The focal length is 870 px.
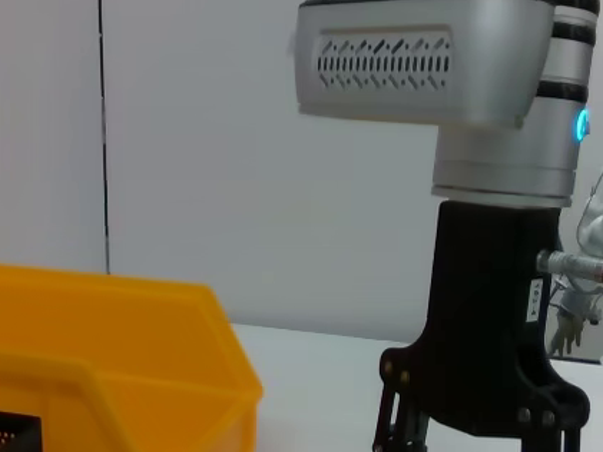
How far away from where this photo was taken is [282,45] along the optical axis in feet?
2.595

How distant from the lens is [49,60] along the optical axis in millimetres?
755

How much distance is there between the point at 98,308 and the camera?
525mm

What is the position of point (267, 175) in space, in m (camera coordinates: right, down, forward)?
(-0.032, -0.048, 0.818)

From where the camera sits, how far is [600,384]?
0.708 meters

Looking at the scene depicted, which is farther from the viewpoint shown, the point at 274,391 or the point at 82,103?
the point at 82,103

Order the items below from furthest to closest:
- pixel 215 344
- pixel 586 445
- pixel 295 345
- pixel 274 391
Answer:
1. pixel 295 345
2. pixel 274 391
3. pixel 586 445
4. pixel 215 344

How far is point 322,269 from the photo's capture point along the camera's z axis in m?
0.823

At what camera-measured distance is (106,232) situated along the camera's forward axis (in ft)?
2.852

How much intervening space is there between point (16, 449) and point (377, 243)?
0.517m

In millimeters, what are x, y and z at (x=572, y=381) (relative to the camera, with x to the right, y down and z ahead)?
(215, 125, 711)

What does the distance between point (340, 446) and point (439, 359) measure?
0.745 ft

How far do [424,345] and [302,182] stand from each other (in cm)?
44.2

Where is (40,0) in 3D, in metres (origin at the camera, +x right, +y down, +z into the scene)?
(-0.220, -0.191, 0.737)

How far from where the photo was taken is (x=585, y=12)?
1.080 ft

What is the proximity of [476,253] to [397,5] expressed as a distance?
10.4 centimetres

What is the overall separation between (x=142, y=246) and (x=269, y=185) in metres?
0.148

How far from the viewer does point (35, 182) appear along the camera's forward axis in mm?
745

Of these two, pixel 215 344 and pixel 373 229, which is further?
pixel 373 229

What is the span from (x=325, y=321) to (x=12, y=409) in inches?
18.10

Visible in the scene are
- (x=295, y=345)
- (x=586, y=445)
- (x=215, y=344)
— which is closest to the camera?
(x=215, y=344)

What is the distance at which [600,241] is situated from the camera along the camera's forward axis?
6.255ft

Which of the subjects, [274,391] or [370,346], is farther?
[370,346]
